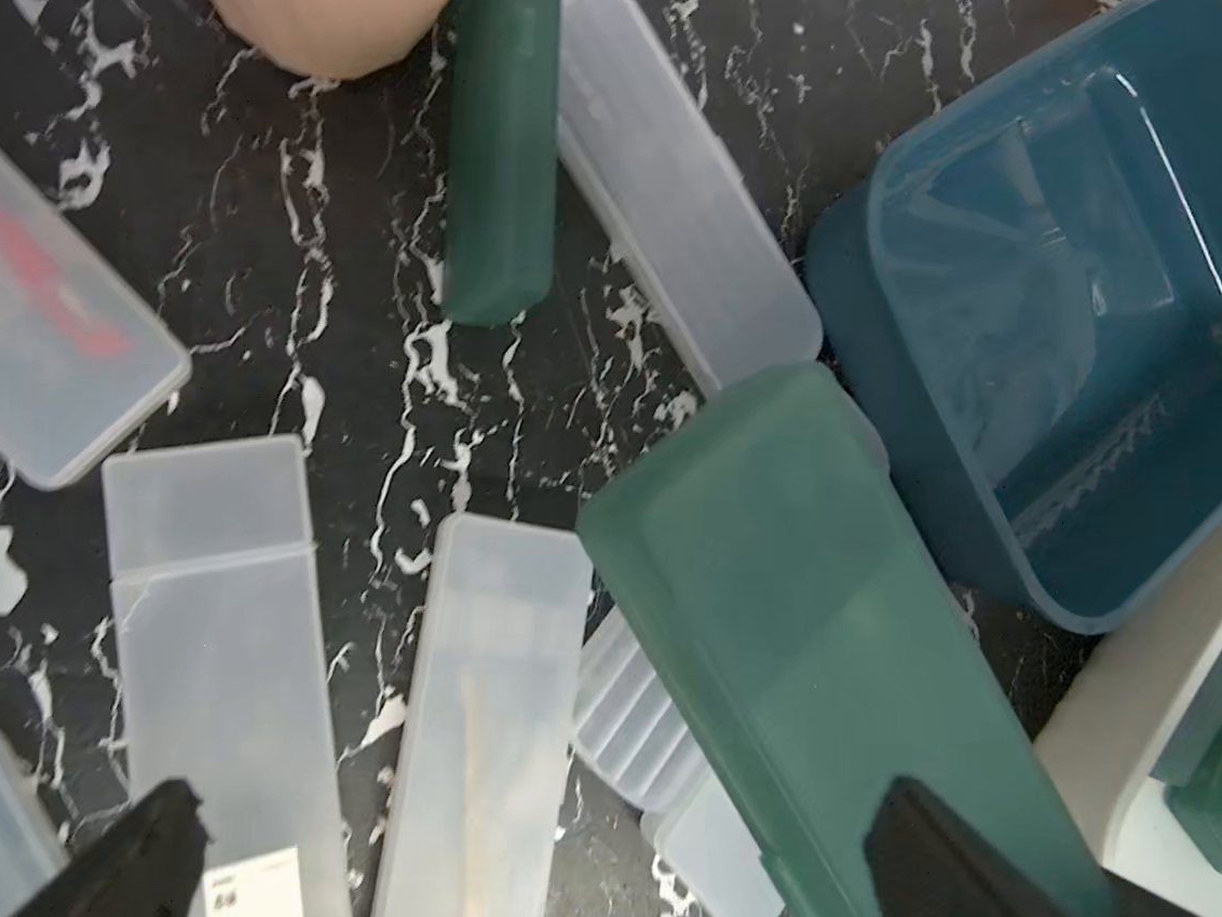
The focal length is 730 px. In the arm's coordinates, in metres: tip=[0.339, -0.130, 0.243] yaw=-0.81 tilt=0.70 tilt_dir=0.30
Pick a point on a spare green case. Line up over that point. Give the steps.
Spare green case: pixel (505, 90)
Where the gripper would land: (355, 612)
Error right in the picture ~ 0.043 m
Error up in the picture ~ 0.192 m
Picture right, in the arm's axes = (cos(yaw), sin(yaw)) = (cos(-0.81), sin(-0.81)) = (0.689, -0.724)
Picture up, in the arm's axes = (-sin(yaw), cos(yaw)) = (0.724, 0.689)
Move = error right * picture right + error up * picture up = 0.043 * (0.689, -0.724) + 0.192 * (0.724, 0.689) = (0.169, 0.101) m
Goal = tip + move = (0.339, -0.130) + (0.169, 0.101) = (0.508, -0.029) m
Length of the move = sqrt(0.169**2 + 0.101**2) = 0.197 m
Lined up before the move (within 0.02 m)? 0.197 >= 0.02, so no
